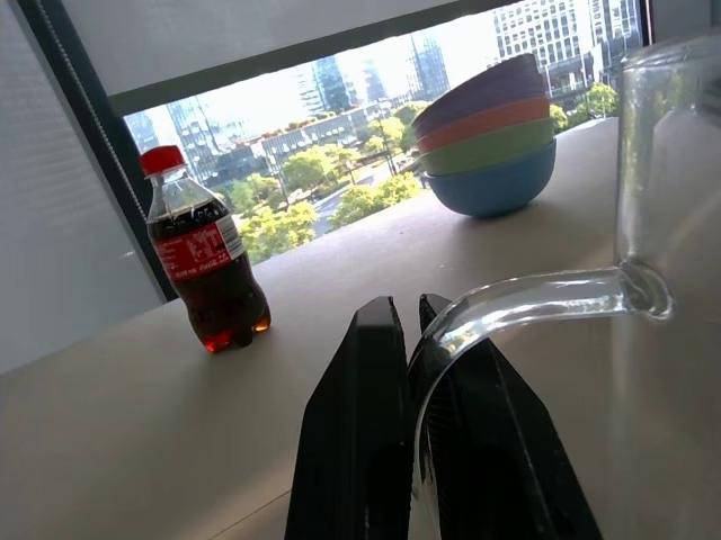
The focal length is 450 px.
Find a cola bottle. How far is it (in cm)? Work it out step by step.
Pixel: (194, 235)
Endpoints: (154, 149), (246, 345)
Size in the image = √((246 − 154)² + (345 − 149)²) = 217 px
Physical size ≈ 15.1 cm
Depth = focal length × physical size ÷ size in the image = 450 × 15.1 ÷ 217 = 31.3 cm
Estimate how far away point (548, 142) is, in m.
0.389
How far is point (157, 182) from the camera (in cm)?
30.3
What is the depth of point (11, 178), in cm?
61.1
